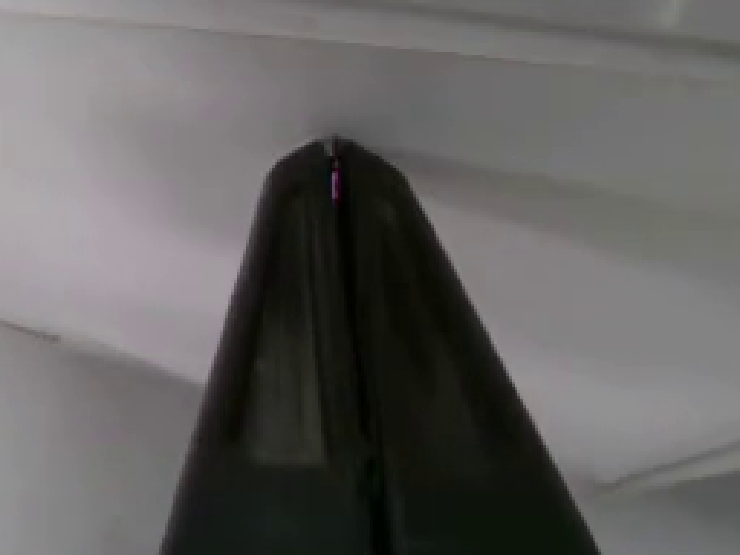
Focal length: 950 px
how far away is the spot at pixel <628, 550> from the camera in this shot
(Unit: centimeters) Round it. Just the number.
96

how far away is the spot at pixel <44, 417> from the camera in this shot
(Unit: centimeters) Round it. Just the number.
109

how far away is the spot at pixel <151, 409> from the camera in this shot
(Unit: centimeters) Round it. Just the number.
107

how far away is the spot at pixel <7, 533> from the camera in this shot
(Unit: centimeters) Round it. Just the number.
106

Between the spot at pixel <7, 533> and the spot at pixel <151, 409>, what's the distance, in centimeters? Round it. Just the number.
22

